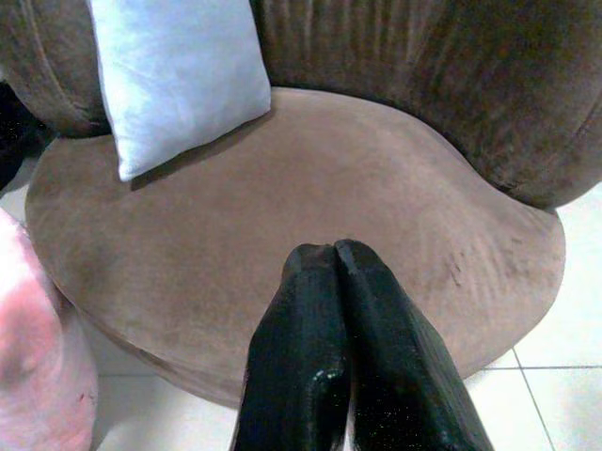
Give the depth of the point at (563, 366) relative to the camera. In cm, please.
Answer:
Roughly 78.2 cm
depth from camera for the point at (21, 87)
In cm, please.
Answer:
Roughly 49.9 cm
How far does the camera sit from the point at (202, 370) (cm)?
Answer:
Roughly 40.9 cm
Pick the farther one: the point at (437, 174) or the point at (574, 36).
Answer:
The point at (437, 174)
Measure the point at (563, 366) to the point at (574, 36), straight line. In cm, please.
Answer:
Roughly 65.2 cm
